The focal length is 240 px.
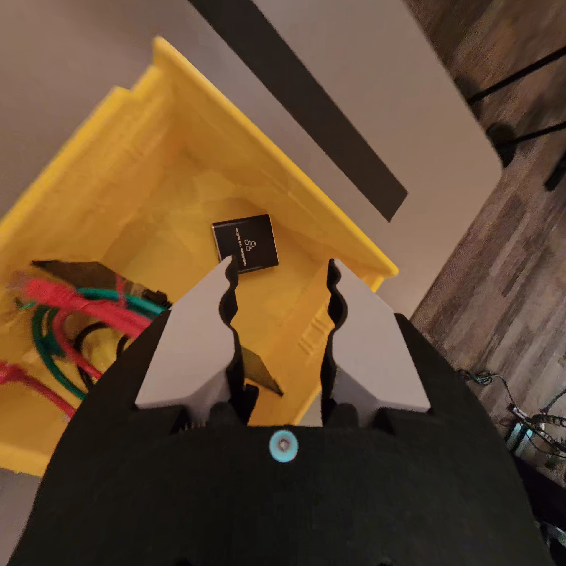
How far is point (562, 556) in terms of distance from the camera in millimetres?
1208

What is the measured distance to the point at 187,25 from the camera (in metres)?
0.211

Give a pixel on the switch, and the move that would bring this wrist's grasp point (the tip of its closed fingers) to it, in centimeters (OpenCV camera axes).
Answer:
(245, 243), offset (-3.7, -2.4, 7.9)

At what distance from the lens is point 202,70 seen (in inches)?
8.66

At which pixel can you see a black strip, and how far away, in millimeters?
(306, 101), 254 millimeters

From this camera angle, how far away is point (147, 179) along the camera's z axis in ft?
0.646

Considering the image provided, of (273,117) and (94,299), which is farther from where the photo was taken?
(273,117)

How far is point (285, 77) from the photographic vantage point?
0.243 meters

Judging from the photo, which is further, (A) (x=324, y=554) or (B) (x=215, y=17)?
(B) (x=215, y=17)

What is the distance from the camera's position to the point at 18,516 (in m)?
0.223

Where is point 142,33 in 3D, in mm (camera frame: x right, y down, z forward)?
(-119, -212, 202)

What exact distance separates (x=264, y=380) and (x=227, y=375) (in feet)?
0.512

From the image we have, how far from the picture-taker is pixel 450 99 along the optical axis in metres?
0.310

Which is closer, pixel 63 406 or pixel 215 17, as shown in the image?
pixel 63 406

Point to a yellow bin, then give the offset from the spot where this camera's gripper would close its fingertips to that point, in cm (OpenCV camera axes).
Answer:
[147, 183], offset (-11.5, -6.9, 4.8)

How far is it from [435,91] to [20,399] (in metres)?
0.550

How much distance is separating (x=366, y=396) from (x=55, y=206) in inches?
7.00

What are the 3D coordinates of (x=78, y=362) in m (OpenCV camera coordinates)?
(-0.168, 0.065, 0.195)

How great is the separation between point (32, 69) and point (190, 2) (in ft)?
0.464

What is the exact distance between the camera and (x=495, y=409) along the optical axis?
65.78 inches
